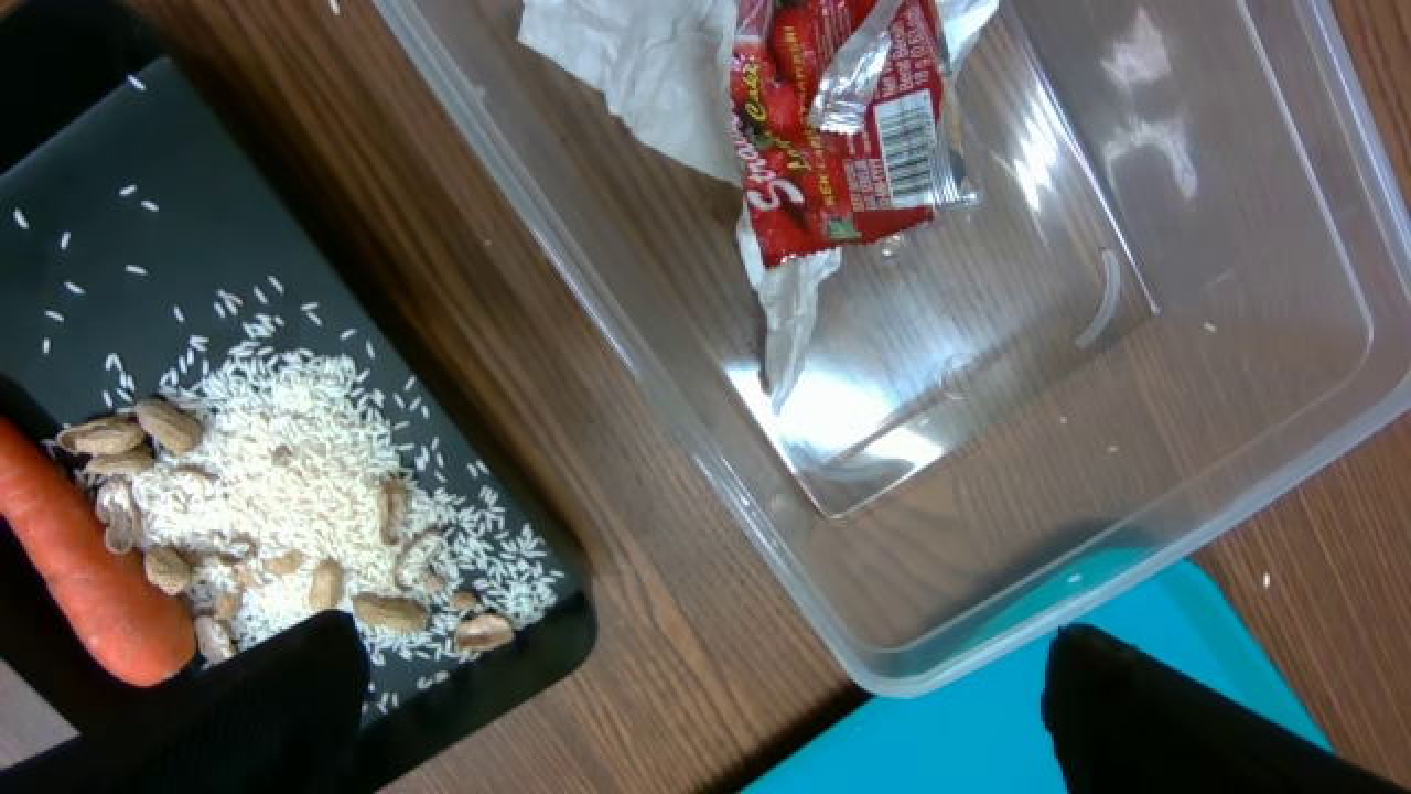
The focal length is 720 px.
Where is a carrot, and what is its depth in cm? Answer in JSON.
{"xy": [128, 620], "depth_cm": 26.6}
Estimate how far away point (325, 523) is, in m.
0.28
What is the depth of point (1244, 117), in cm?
19.6
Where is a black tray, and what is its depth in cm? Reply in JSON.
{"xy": [104, 131], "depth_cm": 24.9}
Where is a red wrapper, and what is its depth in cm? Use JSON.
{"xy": [841, 188], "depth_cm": 21.6}
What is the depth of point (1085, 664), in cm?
8.7
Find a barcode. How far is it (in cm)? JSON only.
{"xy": [905, 113], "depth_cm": 21.3}
